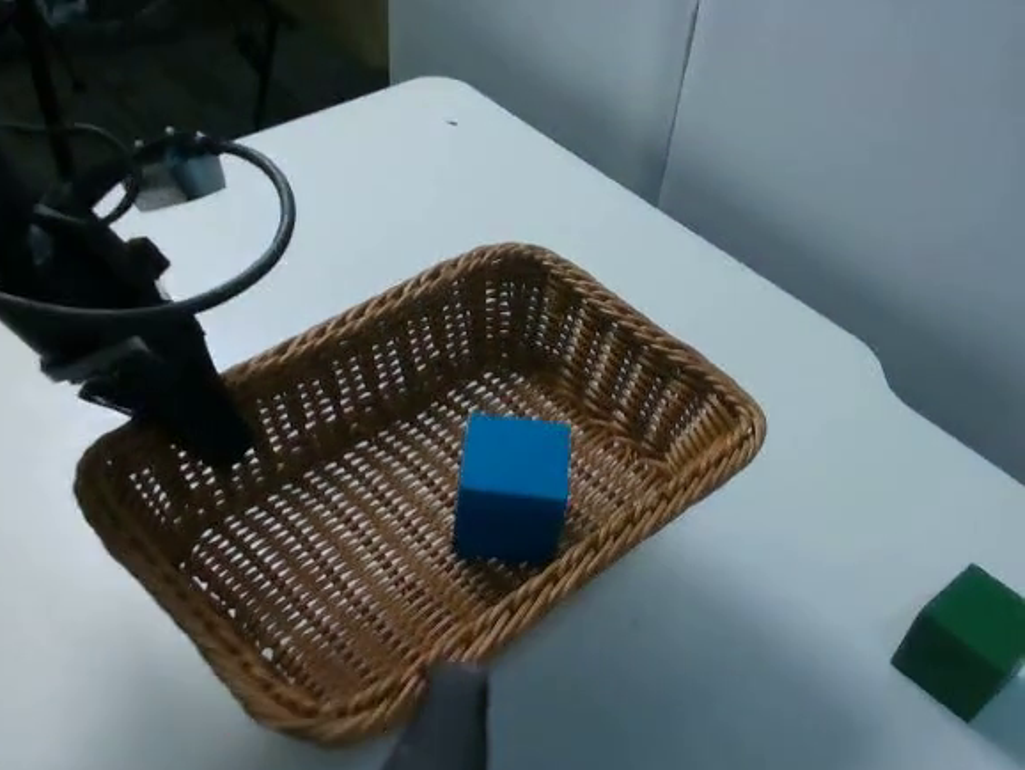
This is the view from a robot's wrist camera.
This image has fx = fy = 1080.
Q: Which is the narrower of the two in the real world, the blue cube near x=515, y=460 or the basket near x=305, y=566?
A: blue cube
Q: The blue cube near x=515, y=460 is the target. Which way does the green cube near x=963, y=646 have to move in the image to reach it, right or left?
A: left
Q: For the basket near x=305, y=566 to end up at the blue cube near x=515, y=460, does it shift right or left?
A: right
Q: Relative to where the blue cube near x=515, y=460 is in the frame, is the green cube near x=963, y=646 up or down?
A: down
